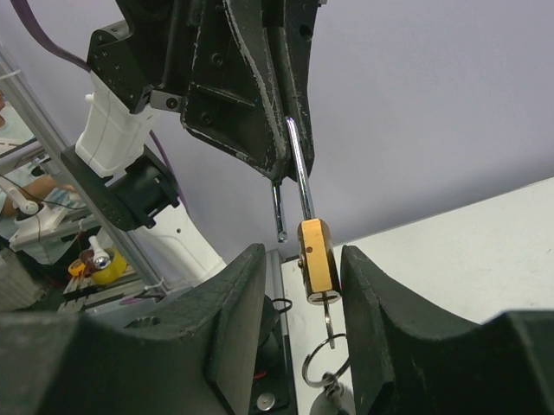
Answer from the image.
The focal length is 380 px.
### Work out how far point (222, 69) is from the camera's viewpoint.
191 mm

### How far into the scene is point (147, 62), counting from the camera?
289 mm

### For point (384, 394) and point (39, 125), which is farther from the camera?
point (39, 125)

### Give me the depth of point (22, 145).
867 mm

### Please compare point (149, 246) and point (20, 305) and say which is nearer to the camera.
point (149, 246)

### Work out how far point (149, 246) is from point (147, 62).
633 mm

